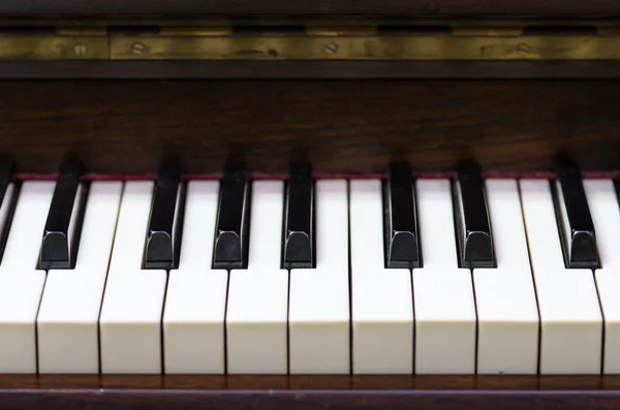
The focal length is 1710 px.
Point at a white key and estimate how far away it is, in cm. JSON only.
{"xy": [559, 291], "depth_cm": 66.7}
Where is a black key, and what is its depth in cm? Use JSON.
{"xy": [574, 218], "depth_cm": 69.3}
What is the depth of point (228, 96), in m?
0.71
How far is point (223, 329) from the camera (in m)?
0.66
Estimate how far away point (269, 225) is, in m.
0.70
